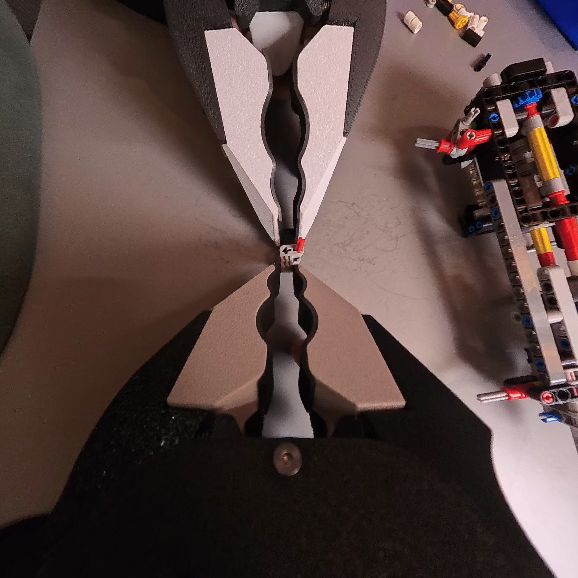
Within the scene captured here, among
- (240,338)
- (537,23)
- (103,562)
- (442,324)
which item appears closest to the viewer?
(103,562)

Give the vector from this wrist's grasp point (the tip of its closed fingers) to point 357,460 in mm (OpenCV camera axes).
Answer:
(14, 49, -103)

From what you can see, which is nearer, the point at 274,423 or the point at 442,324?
the point at 274,423

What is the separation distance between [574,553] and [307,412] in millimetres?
185

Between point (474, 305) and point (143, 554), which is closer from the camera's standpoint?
point (143, 554)

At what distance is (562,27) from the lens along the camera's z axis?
0.245m

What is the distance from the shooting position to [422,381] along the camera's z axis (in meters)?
0.070

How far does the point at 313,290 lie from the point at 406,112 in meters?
0.198

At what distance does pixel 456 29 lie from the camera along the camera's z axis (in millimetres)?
232

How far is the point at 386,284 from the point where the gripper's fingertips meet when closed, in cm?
7.1

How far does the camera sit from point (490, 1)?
24.7 cm

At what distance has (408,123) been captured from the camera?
20.2 centimetres

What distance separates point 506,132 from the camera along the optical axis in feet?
0.473

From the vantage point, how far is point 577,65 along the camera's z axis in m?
0.243

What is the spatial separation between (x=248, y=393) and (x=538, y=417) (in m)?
0.211

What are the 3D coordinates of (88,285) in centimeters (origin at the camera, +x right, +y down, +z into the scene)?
(-12.1, -0.2, 14.6)

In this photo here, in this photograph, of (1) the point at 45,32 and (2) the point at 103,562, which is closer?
(2) the point at 103,562

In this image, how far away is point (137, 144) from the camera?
16.8cm

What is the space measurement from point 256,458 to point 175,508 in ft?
0.051

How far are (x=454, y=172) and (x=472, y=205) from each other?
36 millimetres

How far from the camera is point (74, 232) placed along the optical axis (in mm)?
151

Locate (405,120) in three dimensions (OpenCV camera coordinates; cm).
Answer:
(9.7, -14.1, 20.2)

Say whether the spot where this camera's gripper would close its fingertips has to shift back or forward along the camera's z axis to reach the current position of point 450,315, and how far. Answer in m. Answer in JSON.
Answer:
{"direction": "forward", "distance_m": 0.019}

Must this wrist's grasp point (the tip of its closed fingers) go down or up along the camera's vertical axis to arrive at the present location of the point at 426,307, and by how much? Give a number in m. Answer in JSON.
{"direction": "down", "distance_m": 0.028}

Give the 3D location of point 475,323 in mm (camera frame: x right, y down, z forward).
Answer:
(132, 24, 172)

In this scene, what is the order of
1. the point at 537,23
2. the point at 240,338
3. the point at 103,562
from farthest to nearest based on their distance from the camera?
the point at 537,23, the point at 240,338, the point at 103,562

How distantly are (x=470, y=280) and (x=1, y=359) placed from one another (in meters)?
0.297
